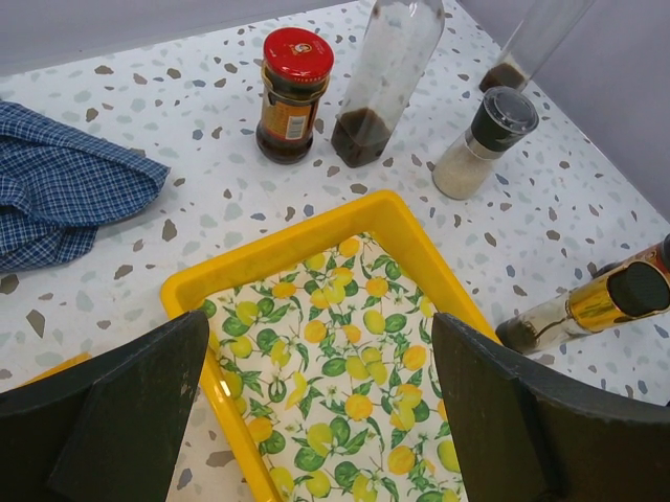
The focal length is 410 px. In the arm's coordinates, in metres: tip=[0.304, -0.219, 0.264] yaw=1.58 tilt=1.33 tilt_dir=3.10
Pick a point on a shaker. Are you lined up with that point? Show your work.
Shaker: at (403, 33)
Spot straight below the gripper: (273, 406)
Offset right in the picture ≈ 0.078 m
Offset up in the picture ≈ 0.283 m
Picture right, in the arm's axes = (cos(yaw), sin(yaw)) = (cos(1.58), sin(1.58)) = (-0.009, 1.000)
Picture up, in the arm's axes = (-sin(yaw), cos(yaw)) = (-1.000, -0.009)
Move = offset right * picture right + offset up * picture up = 0.078 * (-0.009, 1.000) + 0.283 * (-1.000, -0.009) = (-0.284, 0.075) m
Target = tip + move = (0.304, -0.219) + (-0.284, 0.075) = (0.020, -0.144) m
Length of the move = sqrt((-0.284)^2 + 0.075^2) = 0.294 m
Lined up (within 0.02 m)? 0.294 >= 0.02, so no
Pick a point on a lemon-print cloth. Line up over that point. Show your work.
Lemon-print cloth: at (327, 363)
Spot straight below the gripper: (273, 406)
Offset right in the picture ≈ 0.045 m
Offset up in the picture ≈ 0.038 m
Picture right, in the arm's axes = (cos(yaw), sin(yaw)) = (cos(1.58), sin(1.58)) = (-0.009, 1.000)
Picture up, in the arm's axes = (-sin(yaw), cos(yaw)) = (-1.000, -0.009)
Move = offset right * picture right + offset up * picture up = 0.045 * (-0.009, 1.000) + 0.038 * (-1.000, -0.009) = (-0.038, 0.045) m
Target = tip + move = (0.304, -0.219) + (-0.038, 0.045) = (0.266, -0.174) m
Length of the move = sqrt((-0.038)^2 + 0.045^2) = 0.059 m
Lined up before the move (within 0.02 m)? 0.059 >= 0.02, so no
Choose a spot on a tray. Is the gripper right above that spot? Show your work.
Tray: at (380, 214)
Spot straight below the gripper: (273, 406)
Offset right in the picture ≈ 0.096 m
Offset up in the picture ≈ 0.191 m
Picture right, in the arm's axes = (cos(yaw), sin(yaw)) = (cos(1.58), sin(1.58)) = (-0.009, 1.000)
Picture up, in the arm's axes = (-sin(yaw), cos(yaw)) = (-1.000, -0.009)
Move = offset right * picture right + offset up * picture up = 0.096 * (-0.009, 1.000) + 0.191 * (-1.000, -0.009) = (-0.192, 0.094) m
Target = tip + move = (0.304, -0.219) + (-0.192, 0.094) = (0.112, -0.125) m
Length of the move = sqrt((-0.192)^2 + 0.094^2) = 0.214 m
Lined up (within 0.02 m)? 0.214 >= 0.02, so no
